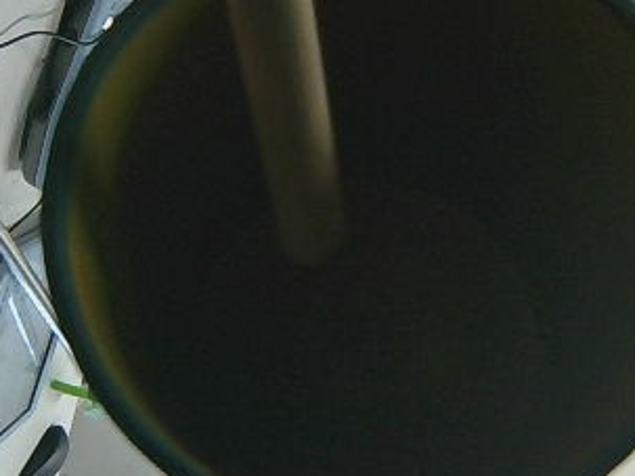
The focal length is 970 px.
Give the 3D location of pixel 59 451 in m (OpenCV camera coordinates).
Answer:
(-0.389, 0.321, 1.508)

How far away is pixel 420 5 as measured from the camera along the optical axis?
0.133 metres

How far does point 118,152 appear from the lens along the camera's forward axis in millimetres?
122

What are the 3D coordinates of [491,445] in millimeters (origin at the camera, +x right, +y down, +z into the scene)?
(25, 30, 144)

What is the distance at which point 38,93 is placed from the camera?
908 mm

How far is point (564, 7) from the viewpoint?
11.9 cm

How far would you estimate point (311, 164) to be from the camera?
12.8 cm

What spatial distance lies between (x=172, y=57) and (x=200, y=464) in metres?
0.050

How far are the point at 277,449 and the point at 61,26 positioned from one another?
2.649ft

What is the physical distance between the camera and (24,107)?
897 millimetres

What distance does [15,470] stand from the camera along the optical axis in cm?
143.2

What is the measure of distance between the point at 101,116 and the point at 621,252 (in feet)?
0.230

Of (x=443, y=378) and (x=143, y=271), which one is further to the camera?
(x=443, y=378)

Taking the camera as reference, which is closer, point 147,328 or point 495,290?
point 147,328

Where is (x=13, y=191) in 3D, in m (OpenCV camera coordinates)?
(-0.299, -0.046, 0.962)

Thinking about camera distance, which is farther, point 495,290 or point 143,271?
point 495,290

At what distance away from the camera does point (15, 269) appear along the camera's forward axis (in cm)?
94.0

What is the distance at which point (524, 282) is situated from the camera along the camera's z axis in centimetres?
15.8

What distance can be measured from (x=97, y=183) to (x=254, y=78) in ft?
0.075

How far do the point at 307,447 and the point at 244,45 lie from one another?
0.067m

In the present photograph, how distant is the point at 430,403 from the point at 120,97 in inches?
2.87
